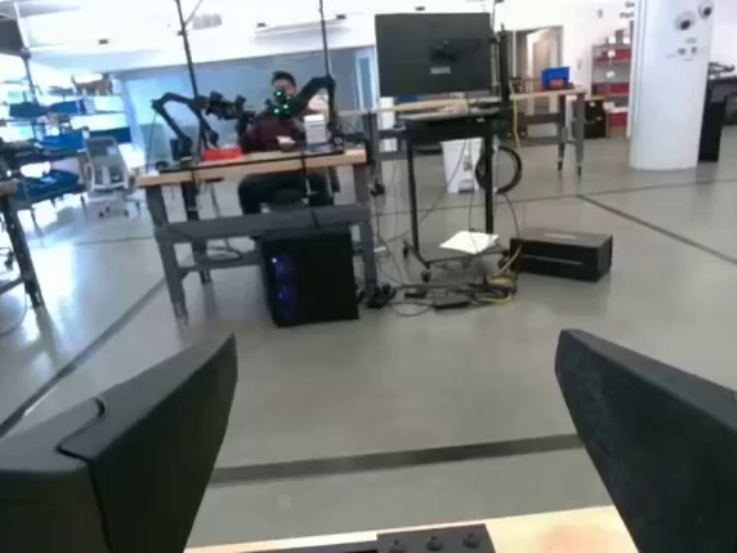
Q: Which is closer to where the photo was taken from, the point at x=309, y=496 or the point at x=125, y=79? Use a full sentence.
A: Of the point at x=309, y=496 and the point at x=125, y=79, the lower depth value goes to the point at x=309, y=496.
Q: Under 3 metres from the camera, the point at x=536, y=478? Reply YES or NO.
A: YES
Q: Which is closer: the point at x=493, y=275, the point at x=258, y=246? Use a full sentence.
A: Comparing how far the point at x=493, y=275 and the point at x=258, y=246 are from the camera, the nearer is the point at x=258, y=246.
